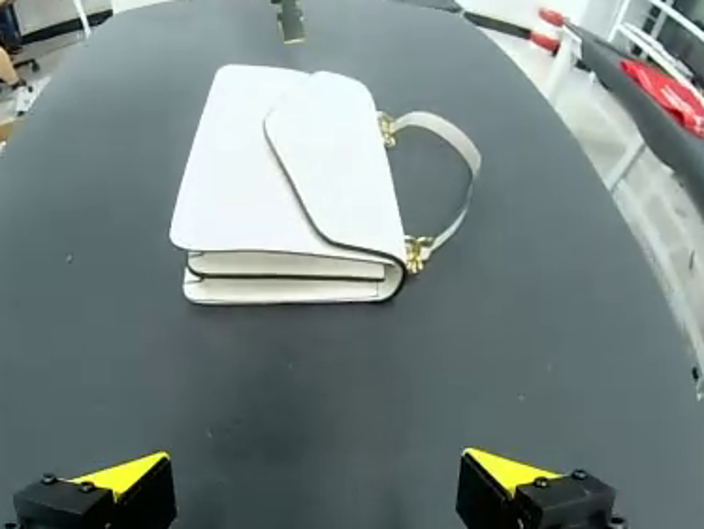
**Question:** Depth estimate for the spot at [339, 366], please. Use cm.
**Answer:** Approx. 23 cm.

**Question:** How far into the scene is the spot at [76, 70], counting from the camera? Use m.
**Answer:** Approx. 0.41 m.

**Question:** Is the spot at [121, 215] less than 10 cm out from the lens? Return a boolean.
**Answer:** False

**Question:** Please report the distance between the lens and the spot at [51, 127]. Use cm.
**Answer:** Approx. 33 cm.

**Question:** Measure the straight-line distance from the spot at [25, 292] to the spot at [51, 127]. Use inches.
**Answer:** Approx. 9 in.

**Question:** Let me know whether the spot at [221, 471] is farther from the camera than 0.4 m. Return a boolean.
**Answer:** False

